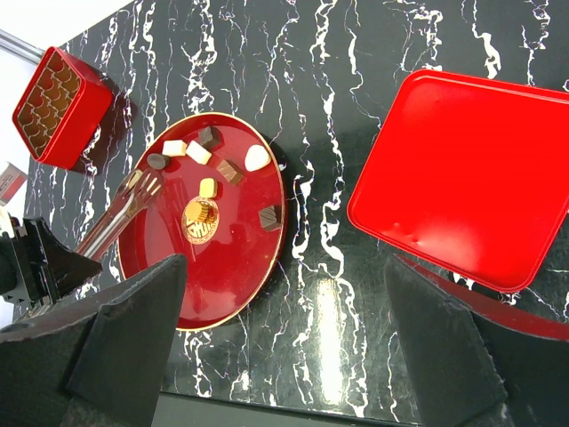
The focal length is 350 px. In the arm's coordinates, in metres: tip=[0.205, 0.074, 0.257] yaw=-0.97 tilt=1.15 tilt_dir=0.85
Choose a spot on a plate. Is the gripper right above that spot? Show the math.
Plate: at (232, 258)
Going straight down, the gripper lands at: (401, 278)
Error right in the picture ≈ -0.215 m
Error up in the picture ≈ 0.032 m
Picture right, in the arm's axes = (cos(yaw), sin(yaw)) = (cos(-0.97), sin(-0.97)) = (0.565, -0.825)
Picture up, in the arm's axes = (-sin(yaw), cos(yaw)) = (0.825, 0.565)
Move = error right × picture right + error up × picture up = -0.215 × (0.565, -0.825) + 0.032 × (0.825, 0.565) = (-0.095, 0.195) m
Goal = tip + move = (0.205, 0.074) + (-0.095, 0.195) = (0.110, 0.269) m
Distance to move = √((-0.095)² + 0.195²) = 0.217 m
Lined up (within 0.02 m)? 0.217 ≥ 0.02, so no
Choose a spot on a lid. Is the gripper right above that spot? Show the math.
Lid: at (463, 186)
Going straight down, the gripper lands at: (401, 278)
Error right in the picture ≈ 0.068 m
Error up in the picture ≈ 0.088 m
Picture right, in the arm's axes = (cos(yaw), sin(yaw)) = (cos(-0.97), sin(-0.97)) = (0.565, -0.825)
Picture up, in the arm's axes = (-sin(yaw), cos(yaw)) = (0.825, 0.565)
Move = error right × picture right + error up × picture up = 0.068 × (0.565, -0.825) + 0.088 × (0.825, 0.565) = (0.111, -0.006) m
Goal = tip + move = (0.205, 0.074) + (0.111, -0.006) = (0.316, 0.068) m
Distance to move = √(0.111² + (-0.006)²) = 0.111 m
Lined up (within 0.02 m)? 0.111 ≥ 0.02, so no
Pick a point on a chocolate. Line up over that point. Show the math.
Chocolate: at (269, 215)
Going straight down, the gripper lands at: (401, 278)
Error right in the picture ≈ -0.147 m
Error up in the picture ≈ 0.080 m
Picture right, in the arm's axes = (cos(yaw), sin(yaw)) = (cos(-0.97), sin(-0.97)) = (0.565, -0.825)
Picture up, in the arm's axes = (-sin(yaw), cos(yaw)) = (0.825, 0.565)
Move = error right × picture right + error up × picture up = -0.147 × (0.565, -0.825) + 0.080 × (0.825, 0.565) = (-0.017, 0.166) m
Goal = tip + move = (0.205, 0.074) + (-0.017, 0.166) = (0.188, 0.240) m
Distance to move = √((-0.017)² + 0.166²) = 0.167 m
Lined up before moving (within 0.02 m)? 0.167 ≥ 0.02, so no
